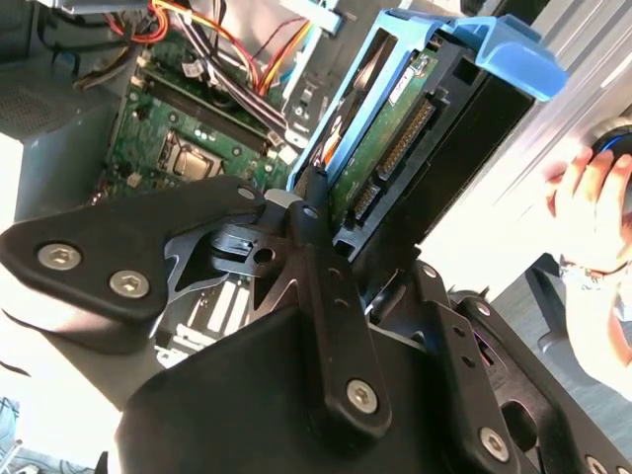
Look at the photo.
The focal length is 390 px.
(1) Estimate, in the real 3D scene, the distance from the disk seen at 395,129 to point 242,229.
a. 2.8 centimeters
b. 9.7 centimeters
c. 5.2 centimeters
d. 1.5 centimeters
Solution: c
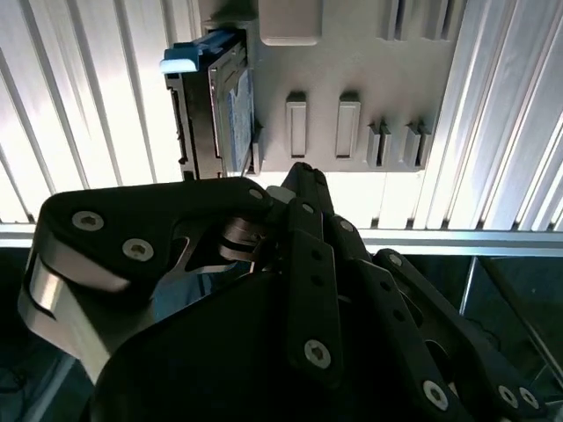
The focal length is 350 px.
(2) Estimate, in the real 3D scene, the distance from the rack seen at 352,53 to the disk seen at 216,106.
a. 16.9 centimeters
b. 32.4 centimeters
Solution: a
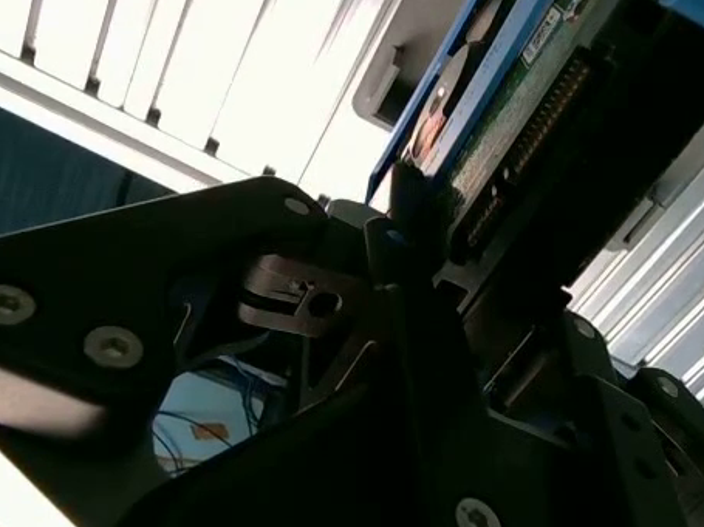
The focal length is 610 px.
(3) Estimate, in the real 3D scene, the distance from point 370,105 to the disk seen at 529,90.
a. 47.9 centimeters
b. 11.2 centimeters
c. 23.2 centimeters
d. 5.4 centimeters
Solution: c
